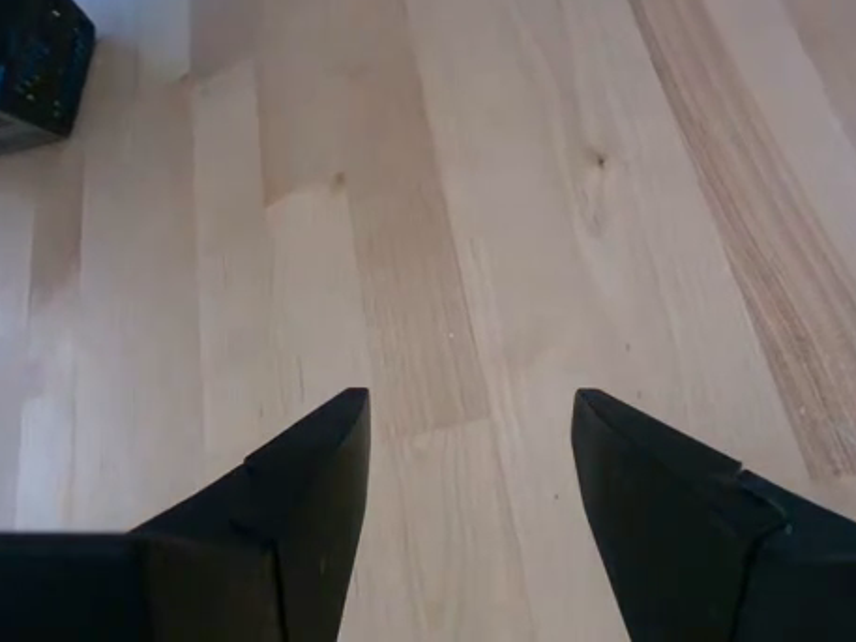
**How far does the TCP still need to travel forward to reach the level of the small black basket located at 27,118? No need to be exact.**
Approx. 0.30 meters

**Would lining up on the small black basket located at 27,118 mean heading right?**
No

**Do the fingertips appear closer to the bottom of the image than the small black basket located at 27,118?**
Yes

